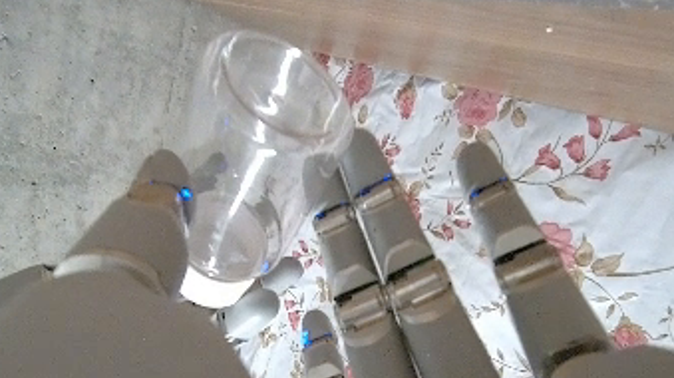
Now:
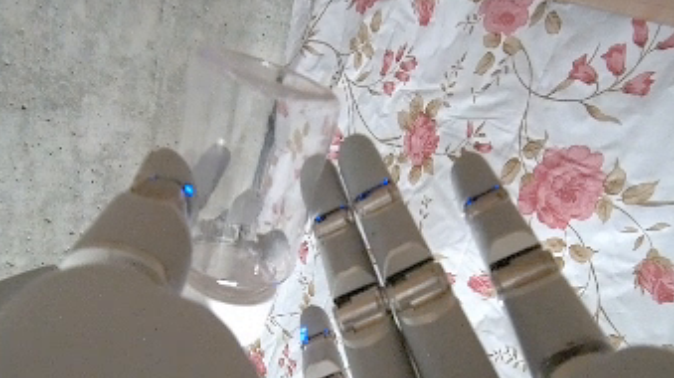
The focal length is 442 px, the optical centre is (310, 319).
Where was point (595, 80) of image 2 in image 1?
[559, 166]
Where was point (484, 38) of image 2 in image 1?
[458, 129]
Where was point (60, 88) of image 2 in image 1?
[70, 167]
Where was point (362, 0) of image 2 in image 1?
[350, 97]
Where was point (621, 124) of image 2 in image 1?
[585, 204]
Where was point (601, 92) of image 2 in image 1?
[565, 176]
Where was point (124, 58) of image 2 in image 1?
[131, 141]
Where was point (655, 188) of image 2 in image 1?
[620, 260]
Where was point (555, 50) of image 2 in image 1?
[522, 140]
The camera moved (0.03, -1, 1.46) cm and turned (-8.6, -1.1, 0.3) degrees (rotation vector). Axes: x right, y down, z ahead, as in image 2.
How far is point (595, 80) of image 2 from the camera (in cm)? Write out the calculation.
Match in image 1: (559, 166)
Lens distortion: small, but non-square pixels can throw off triangulation
Depth ≈ 43.1 cm
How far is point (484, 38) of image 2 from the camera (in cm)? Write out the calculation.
Match in image 1: (458, 129)
Lens distortion: small, but non-square pixels can throw off triangulation
Depth ≈ 50.7 cm
